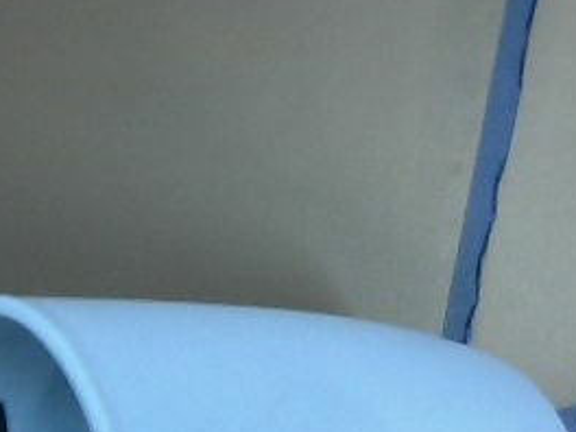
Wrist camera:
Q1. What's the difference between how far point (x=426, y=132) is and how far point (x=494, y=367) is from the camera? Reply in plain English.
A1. Close to 28 millimeters.

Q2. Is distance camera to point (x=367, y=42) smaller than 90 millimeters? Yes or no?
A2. No.

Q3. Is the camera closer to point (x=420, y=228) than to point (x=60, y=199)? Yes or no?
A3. No.

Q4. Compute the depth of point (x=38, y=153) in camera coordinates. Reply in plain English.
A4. The depth is 170 millimeters.

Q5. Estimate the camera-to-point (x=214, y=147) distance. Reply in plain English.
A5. Roughly 189 millimeters from the viewpoint.

